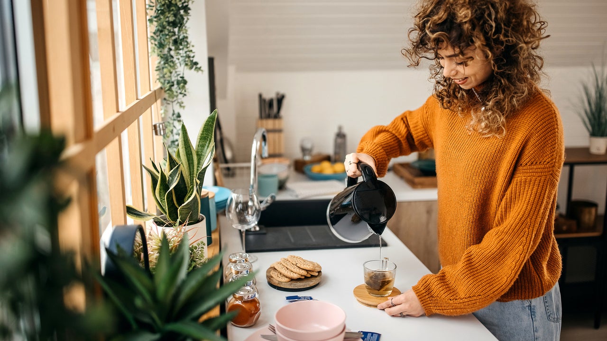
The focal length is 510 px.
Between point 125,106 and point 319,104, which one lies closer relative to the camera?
point 125,106

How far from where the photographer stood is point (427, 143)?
184 centimetres

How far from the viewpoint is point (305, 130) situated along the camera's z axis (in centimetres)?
362

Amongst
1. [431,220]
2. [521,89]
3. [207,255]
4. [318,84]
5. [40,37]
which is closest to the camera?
[40,37]

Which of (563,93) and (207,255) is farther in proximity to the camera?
(563,93)

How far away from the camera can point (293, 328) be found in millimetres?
1129

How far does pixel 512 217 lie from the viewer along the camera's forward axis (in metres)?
1.30

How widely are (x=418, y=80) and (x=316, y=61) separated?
2.56 feet

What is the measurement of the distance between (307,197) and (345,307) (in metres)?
1.28

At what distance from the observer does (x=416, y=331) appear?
1.30 meters

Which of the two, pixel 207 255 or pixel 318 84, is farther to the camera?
pixel 318 84

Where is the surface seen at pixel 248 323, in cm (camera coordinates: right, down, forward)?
(-14, 39, 130)

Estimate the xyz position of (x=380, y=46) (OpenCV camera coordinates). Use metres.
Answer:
(0.51, -0.83, 3.43)

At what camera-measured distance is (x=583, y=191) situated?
13.0ft

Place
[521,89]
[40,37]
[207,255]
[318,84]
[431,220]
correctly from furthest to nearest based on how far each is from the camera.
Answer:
[318,84], [431,220], [207,255], [521,89], [40,37]

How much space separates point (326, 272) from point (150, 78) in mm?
1001

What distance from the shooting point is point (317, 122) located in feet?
11.9

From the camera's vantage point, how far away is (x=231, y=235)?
6.84 ft

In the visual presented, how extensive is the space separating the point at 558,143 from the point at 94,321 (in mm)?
1175

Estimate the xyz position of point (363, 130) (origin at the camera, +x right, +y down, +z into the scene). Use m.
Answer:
(0.43, -0.28, 3.68)

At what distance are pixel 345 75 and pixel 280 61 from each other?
480 millimetres

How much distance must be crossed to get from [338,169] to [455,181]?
1.65m

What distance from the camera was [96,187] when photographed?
3.00 feet
